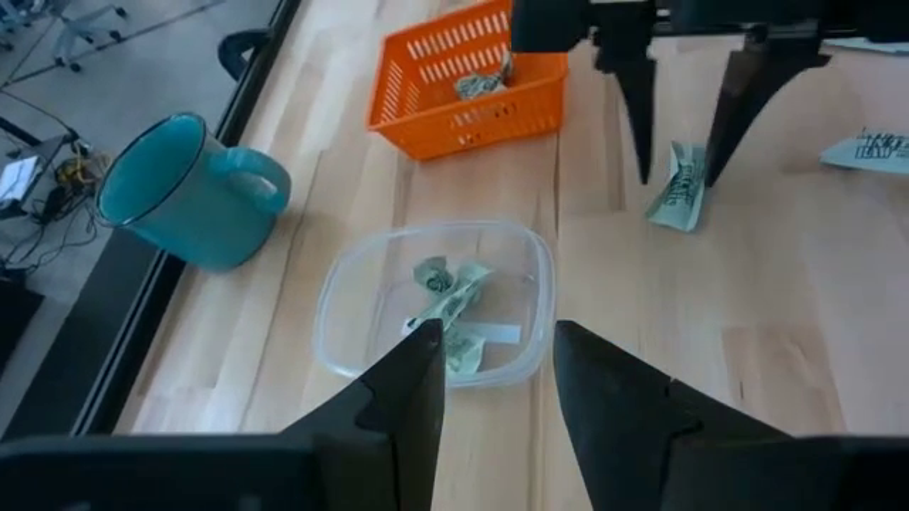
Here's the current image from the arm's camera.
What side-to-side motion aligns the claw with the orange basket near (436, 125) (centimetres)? 2.7 centimetres to the left.
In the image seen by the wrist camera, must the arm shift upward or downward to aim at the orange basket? Up.
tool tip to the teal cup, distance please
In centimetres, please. Approx. 32.5 centimetres.
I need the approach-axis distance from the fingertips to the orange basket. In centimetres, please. Approx. 25.3 centimetres.
